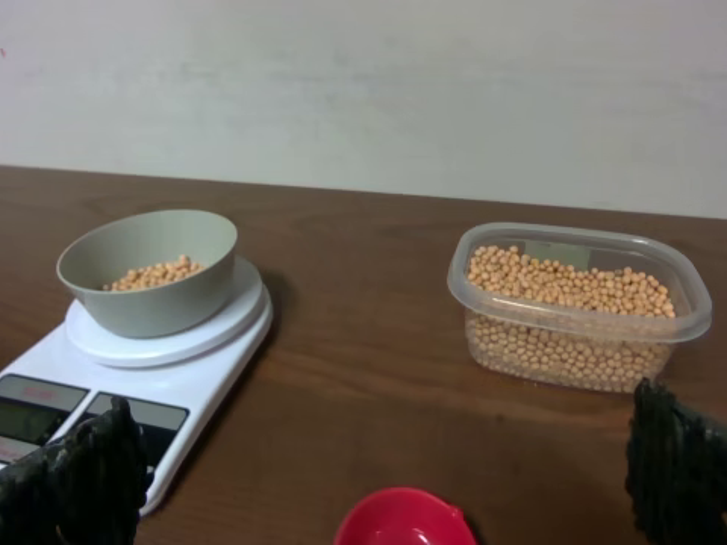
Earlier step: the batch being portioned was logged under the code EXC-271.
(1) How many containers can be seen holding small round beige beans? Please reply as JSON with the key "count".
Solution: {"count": 2}
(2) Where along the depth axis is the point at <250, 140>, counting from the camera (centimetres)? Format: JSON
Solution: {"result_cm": 65.0}
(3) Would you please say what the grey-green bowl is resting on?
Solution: On the white scale
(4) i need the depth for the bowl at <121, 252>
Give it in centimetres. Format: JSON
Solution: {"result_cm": 38.7}
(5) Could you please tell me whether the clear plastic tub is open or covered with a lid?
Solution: The clear plastic tub is open, with no lid on it.
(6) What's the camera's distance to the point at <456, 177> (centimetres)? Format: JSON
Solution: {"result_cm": 61.2}
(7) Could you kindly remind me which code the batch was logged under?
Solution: The batch was logged under the code EXC-271.
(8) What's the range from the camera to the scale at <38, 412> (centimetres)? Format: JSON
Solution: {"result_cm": 30.8}
